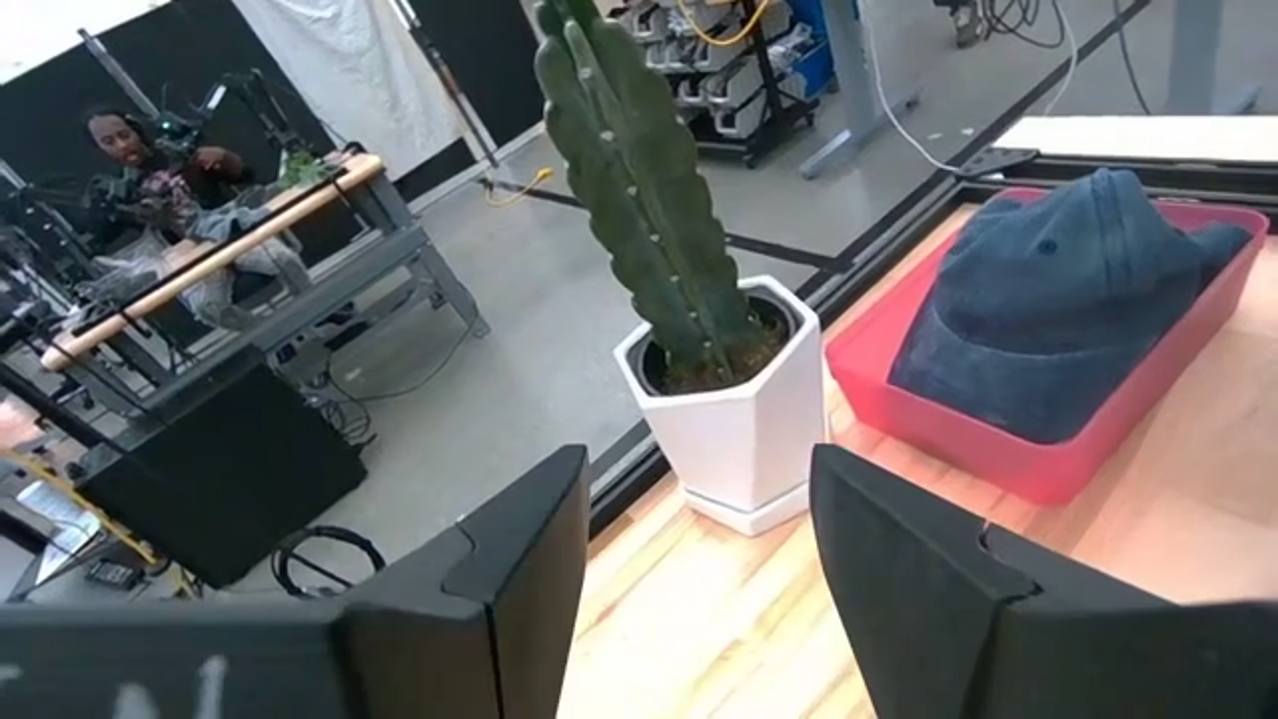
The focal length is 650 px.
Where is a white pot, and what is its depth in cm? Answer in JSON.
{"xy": [741, 440], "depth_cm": 41.8}
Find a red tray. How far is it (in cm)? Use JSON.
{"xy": [1039, 450], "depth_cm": 37.2}
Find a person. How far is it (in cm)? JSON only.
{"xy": [120, 140], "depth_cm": 278.5}
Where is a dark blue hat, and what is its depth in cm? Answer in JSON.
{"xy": [1079, 290], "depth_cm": 38.9}
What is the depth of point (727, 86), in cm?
306.5
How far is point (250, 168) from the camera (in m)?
2.956
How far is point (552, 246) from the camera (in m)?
3.390
